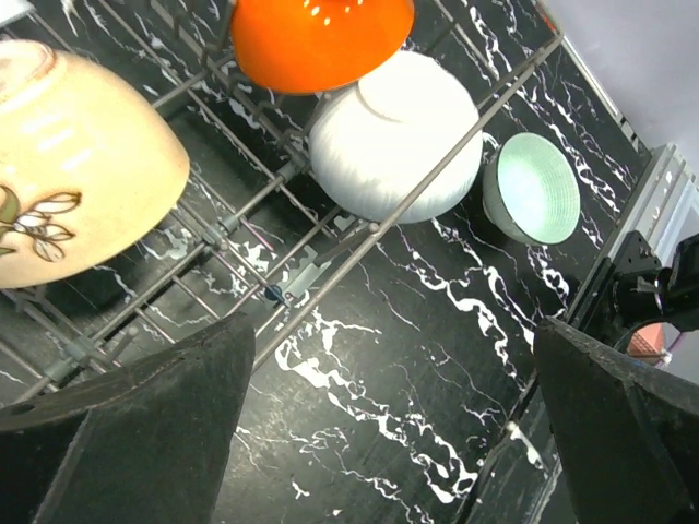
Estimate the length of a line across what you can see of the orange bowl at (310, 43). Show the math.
Actual span ≈ 9.7 cm
Edge pixels: (235, 46), (400, 46)
Span in the image = 400 − 235 = 165 px
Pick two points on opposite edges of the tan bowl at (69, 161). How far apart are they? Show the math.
Actual span ≈ 9.3 cm
Edge pixels: (67, 54), (67, 275)
Span in the image = 275 − 54 = 221 px
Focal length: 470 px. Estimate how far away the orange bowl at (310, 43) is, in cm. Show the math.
Depth = focal length × actual span / span in the image = 470 × 9.7 / 165 = 27.6 cm
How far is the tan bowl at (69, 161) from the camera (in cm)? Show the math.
Depth = focal length × actual span / span in the image = 470 × 9.3 / 221 = 19.8 cm
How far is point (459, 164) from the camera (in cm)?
29.6
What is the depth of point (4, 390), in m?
0.269
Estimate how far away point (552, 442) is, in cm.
48.0
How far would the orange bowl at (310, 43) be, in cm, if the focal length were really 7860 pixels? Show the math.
Depth = focal length × actual span / span in the image = 7860 × 9.7 / 165 = 462.1 cm
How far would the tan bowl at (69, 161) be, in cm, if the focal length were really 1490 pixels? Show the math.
Depth = focal length × actual span / span in the image = 1490 × 9.3 / 221 = 62.7 cm
